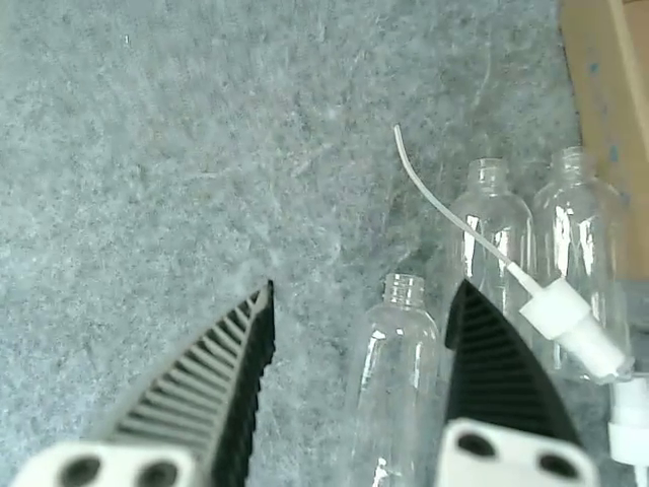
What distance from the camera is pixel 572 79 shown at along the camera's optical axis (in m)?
0.244

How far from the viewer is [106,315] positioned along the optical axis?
0.862 feet

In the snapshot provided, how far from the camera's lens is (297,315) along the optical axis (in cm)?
24.5

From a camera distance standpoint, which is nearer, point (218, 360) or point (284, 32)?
point (218, 360)

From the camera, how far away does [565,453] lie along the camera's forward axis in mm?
74

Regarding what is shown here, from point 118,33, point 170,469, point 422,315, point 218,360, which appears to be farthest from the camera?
point 118,33

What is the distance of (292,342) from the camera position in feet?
0.798

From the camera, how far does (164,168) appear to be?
27.2 centimetres

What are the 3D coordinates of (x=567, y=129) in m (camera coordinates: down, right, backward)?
(-0.061, 0.127, -0.239)

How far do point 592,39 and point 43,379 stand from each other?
13.76 inches

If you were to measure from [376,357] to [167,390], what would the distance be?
0.157m

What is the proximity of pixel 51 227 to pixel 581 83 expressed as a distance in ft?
1.018

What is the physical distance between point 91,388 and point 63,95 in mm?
181

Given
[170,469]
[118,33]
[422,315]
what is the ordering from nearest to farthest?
1. [170,469]
2. [422,315]
3. [118,33]

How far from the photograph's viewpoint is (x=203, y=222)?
0.262 meters

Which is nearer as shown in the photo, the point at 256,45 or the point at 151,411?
the point at 151,411

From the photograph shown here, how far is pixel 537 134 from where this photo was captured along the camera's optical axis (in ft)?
0.791

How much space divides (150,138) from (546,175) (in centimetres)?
22.4

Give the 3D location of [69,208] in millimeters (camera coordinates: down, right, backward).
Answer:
(-23, -153, -278)

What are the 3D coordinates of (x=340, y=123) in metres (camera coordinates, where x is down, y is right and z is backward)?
(-0.070, 0.009, -0.259)

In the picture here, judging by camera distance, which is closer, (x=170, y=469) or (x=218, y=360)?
(x=170, y=469)

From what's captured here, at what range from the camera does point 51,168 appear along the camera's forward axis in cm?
28.4

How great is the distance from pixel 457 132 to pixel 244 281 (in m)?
0.141
